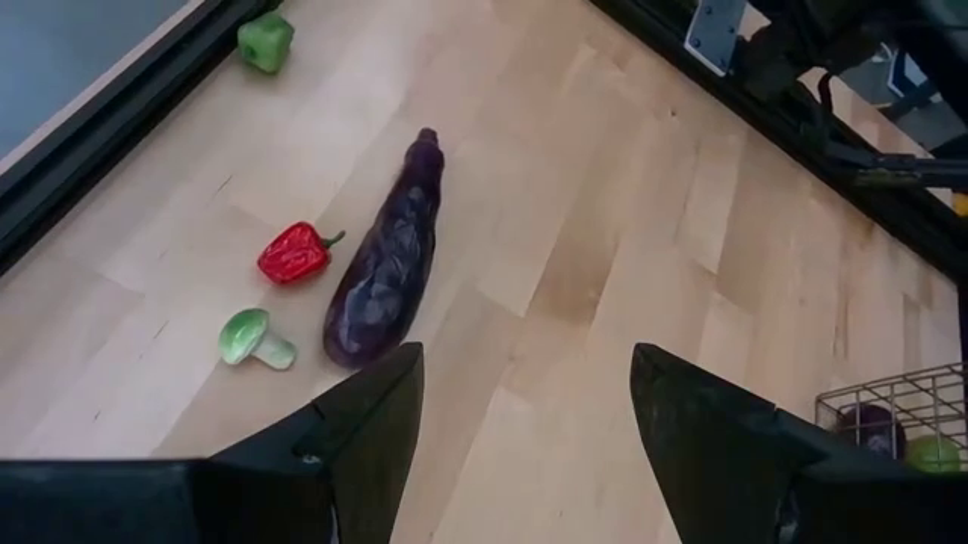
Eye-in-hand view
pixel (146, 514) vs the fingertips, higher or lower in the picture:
lower
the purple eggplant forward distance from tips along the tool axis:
149 mm
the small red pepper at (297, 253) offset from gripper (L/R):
111 mm left
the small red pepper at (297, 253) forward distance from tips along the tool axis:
148 mm
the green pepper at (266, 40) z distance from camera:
283 mm
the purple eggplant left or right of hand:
left
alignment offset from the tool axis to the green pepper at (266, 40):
140 mm left; 89 mm up
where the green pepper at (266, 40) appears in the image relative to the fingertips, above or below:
above
